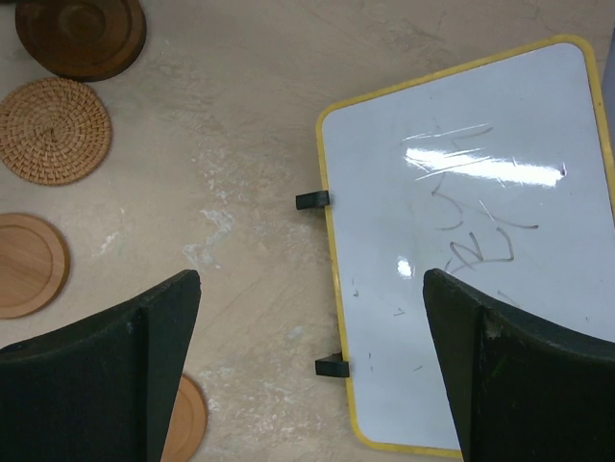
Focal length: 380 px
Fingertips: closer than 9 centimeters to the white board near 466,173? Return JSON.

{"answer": false}

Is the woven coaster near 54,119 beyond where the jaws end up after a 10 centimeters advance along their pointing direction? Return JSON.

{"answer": true}

